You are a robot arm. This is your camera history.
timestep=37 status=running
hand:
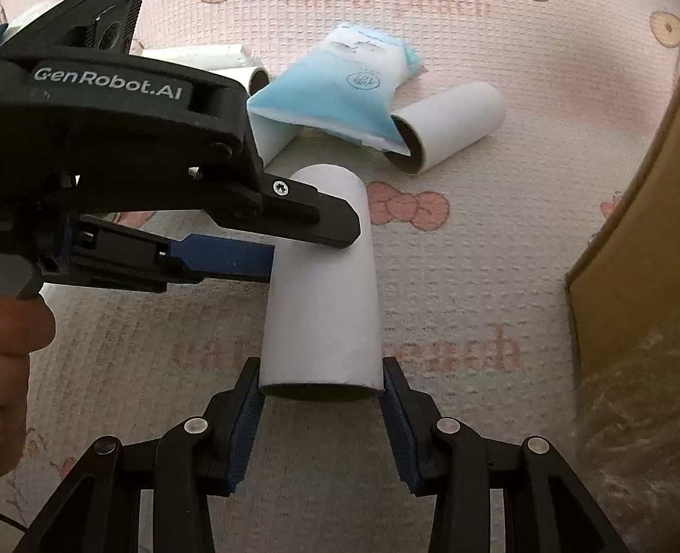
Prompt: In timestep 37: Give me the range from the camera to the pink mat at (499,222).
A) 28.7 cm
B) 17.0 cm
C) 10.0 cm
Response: B

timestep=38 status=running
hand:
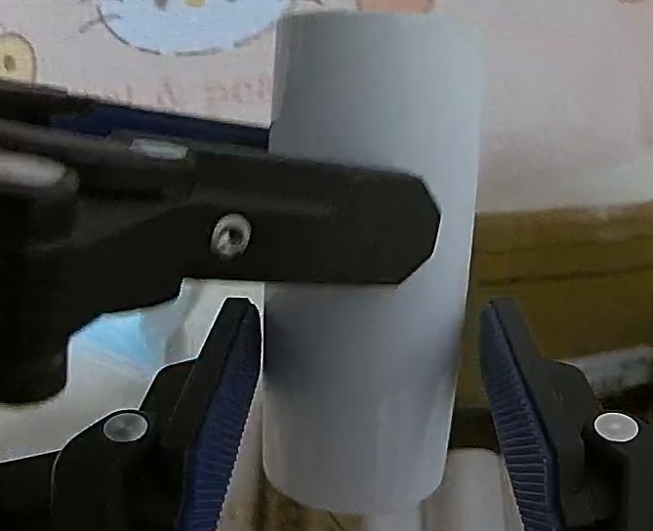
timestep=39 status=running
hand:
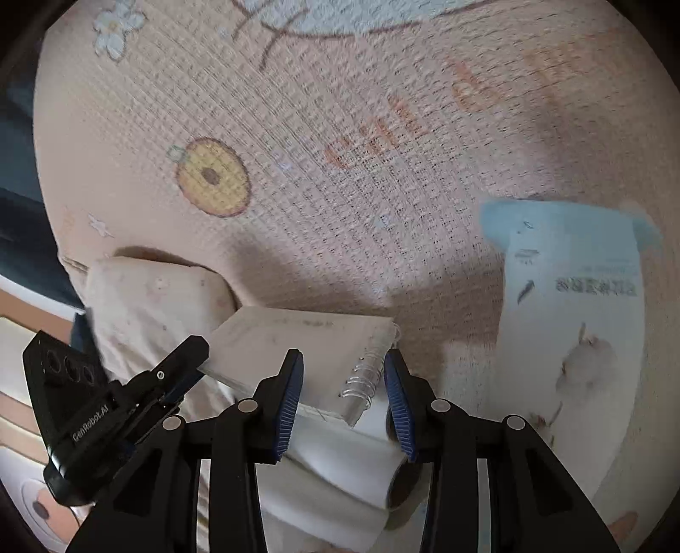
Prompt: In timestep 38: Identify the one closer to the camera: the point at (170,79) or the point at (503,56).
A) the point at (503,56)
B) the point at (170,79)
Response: A

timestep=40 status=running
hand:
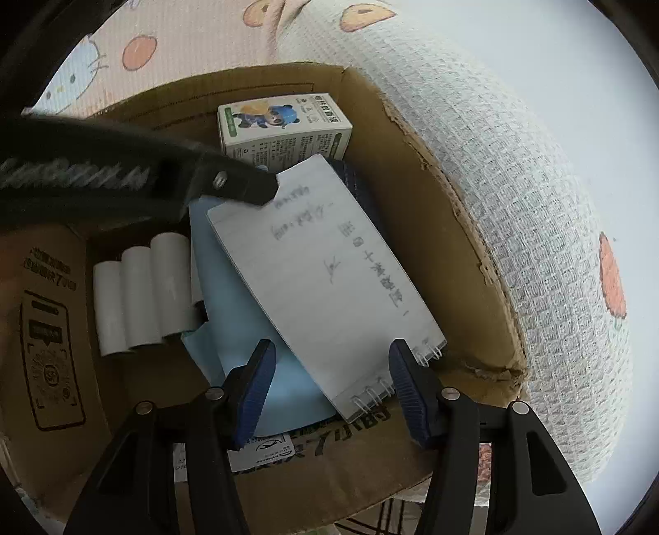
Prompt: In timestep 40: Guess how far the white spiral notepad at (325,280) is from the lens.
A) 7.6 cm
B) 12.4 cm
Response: B

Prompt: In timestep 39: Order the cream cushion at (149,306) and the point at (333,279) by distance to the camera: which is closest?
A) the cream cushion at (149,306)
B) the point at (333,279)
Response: B

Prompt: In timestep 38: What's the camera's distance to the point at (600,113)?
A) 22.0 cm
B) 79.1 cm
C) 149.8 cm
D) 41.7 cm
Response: D

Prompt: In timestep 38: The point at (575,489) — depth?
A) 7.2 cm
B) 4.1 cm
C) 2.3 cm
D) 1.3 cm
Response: A

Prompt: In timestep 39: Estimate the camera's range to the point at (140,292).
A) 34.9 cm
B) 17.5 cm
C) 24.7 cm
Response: C

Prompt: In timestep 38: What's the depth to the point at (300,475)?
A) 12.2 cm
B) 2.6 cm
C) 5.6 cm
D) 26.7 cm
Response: A

